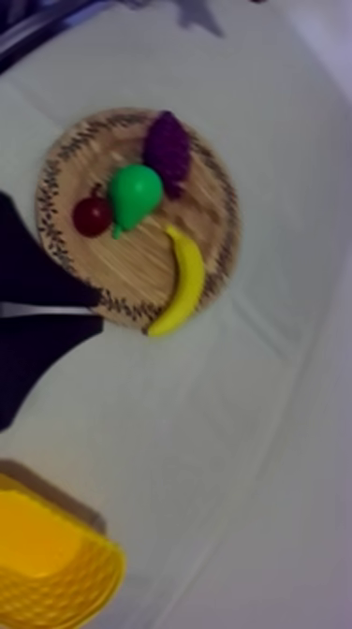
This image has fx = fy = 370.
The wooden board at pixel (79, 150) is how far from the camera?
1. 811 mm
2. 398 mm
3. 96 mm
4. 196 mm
2.
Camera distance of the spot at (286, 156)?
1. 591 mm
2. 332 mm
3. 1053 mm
1.
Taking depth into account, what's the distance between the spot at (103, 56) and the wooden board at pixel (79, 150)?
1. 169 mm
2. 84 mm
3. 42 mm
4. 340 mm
1.
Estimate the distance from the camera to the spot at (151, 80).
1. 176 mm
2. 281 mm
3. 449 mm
3.
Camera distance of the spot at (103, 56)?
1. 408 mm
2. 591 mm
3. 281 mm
1.
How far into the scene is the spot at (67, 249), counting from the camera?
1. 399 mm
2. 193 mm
1.
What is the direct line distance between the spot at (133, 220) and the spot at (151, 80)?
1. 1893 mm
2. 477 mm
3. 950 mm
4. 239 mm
4.
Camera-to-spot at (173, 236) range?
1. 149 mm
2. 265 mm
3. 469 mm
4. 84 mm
3.
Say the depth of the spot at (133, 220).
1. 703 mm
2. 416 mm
2.
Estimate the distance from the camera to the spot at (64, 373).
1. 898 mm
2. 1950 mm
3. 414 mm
3.
